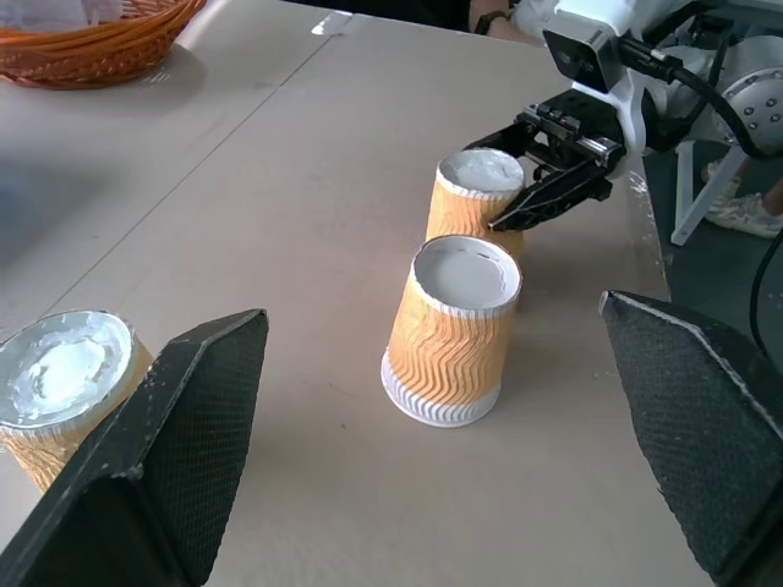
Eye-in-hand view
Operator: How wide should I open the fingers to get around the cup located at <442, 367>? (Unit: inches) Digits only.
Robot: 2.1
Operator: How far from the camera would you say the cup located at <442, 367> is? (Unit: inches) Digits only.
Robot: 9.1
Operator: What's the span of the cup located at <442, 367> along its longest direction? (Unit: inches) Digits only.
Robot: 3.9
